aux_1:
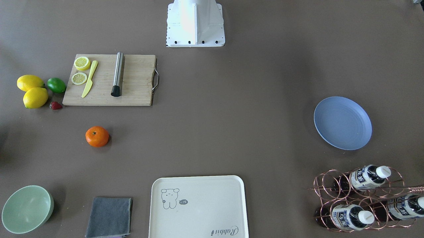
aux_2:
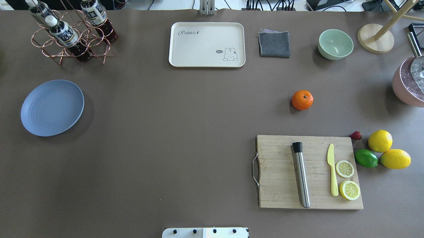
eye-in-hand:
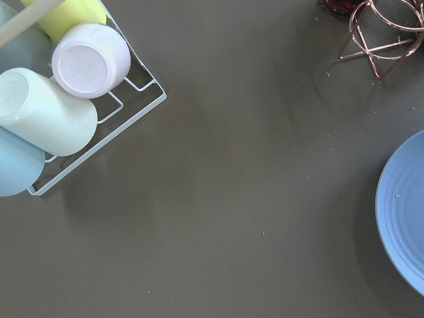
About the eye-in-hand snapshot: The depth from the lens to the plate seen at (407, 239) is 372 mm.
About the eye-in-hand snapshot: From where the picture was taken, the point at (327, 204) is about 395 mm away.
